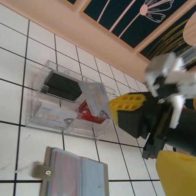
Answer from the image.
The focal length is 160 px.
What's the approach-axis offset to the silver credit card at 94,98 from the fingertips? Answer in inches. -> 7.7
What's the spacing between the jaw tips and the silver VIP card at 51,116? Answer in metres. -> 0.239
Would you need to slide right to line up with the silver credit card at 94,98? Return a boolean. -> True
